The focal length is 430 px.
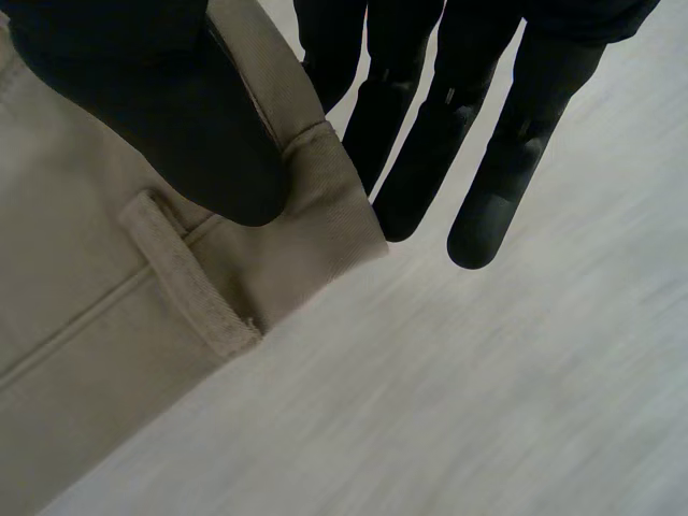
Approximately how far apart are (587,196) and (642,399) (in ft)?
0.916

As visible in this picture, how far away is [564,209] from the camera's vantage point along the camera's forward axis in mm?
558

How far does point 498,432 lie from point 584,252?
0.261 m

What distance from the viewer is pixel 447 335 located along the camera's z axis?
0.531 meters

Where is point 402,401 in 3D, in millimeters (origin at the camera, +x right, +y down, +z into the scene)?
(76, 180, 517)

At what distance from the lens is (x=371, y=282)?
20.75 inches

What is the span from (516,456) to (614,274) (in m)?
0.271

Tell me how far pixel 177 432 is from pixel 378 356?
0.246m

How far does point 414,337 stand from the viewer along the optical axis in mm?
526

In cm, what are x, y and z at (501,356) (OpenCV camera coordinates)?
(20.5, 13.0, 53.8)

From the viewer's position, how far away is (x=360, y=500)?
49.6 cm

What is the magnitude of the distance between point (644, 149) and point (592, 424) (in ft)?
1.230

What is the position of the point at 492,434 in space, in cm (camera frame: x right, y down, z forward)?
(19.2, 22.7, 52.9)

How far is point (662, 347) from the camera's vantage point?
22.13 inches

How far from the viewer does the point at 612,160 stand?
0.567 meters

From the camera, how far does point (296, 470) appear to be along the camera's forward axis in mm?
484

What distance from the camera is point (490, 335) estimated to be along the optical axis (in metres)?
0.538

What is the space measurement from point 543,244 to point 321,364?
0.325 meters
